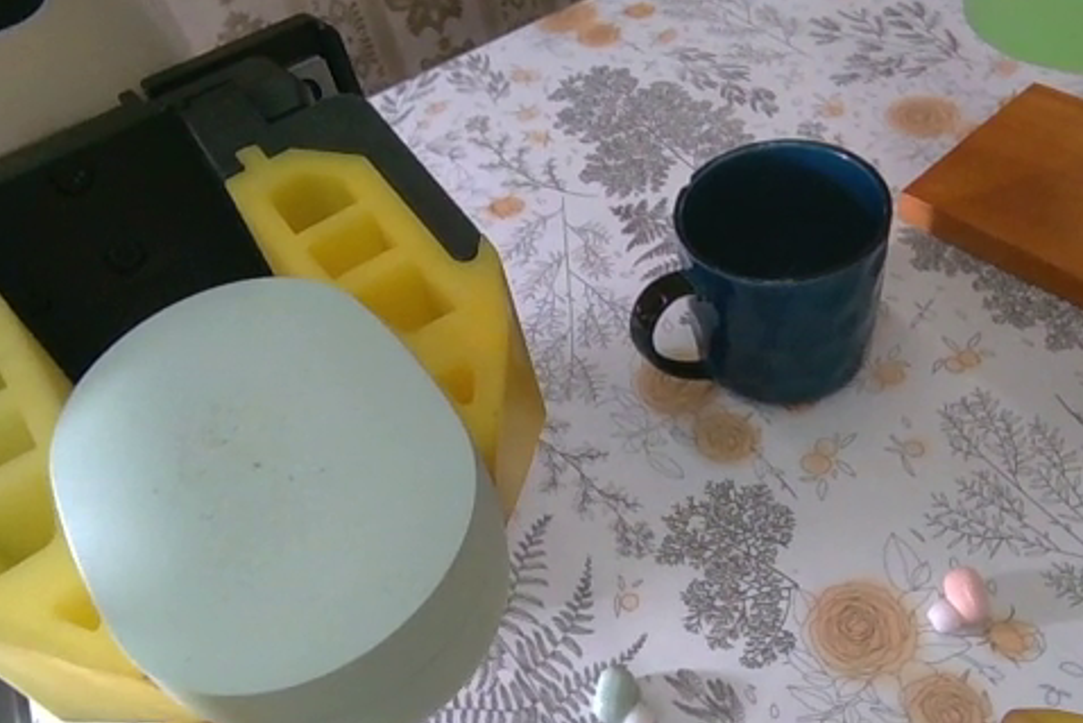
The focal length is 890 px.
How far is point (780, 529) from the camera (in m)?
0.372
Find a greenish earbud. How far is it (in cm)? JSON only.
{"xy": [617, 696], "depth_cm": 32.9}
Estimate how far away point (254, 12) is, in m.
0.634
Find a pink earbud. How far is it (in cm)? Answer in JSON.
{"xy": [964, 597], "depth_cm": 32.8}
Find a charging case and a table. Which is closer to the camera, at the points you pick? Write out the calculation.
Charging case: pixel (270, 515), depth ≈ 8.9 cm
Table: pixel (825, 470), depth ≈ 38.7 cm
Comparison: 8.9 < 38.7
Closer to the camera: charging case
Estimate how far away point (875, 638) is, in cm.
33.8
